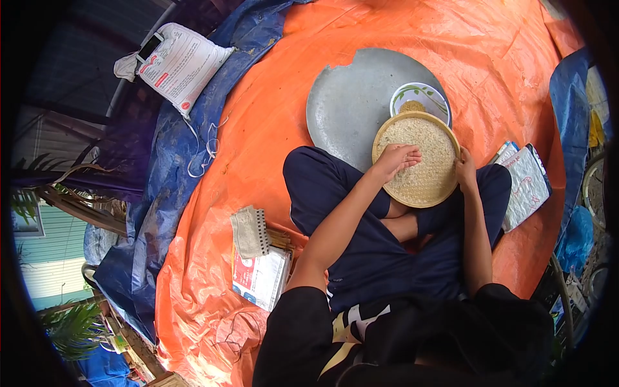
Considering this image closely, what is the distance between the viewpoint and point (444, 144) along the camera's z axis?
481 millimetres

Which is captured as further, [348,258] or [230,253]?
[230,253]

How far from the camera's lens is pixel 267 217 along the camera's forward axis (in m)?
0.671

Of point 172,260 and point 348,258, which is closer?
point 348,258

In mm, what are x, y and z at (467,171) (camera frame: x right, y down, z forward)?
(374, -39, 387)

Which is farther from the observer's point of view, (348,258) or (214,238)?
(214,238)

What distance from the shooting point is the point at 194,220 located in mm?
823

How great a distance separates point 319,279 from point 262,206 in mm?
432

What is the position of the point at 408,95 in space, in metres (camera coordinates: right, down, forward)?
(0.305, -0.303, 0.555)

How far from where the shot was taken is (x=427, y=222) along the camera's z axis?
18.65 inches

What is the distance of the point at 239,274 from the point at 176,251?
0.418 metres

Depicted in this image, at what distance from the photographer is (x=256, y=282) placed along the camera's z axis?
646mm

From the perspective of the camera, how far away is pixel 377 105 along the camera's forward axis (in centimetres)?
61.7

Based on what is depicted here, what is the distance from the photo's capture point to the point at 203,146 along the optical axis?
0.828 metres

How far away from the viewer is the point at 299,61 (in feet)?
2.303

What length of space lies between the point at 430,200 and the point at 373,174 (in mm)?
220

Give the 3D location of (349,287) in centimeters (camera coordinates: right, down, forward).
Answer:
(7.2, 22.5, 39.8)

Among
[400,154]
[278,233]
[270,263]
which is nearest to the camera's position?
[400,154]

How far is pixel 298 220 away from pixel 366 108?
1.423 ft

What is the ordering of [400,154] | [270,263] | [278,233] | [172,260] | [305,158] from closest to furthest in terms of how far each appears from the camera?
[400,154] < [305,158] < [270,263] < [278,233] < [172,260]

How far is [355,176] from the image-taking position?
0.507 m

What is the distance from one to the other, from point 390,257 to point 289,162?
0.335m

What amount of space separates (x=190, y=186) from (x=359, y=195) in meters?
0.768
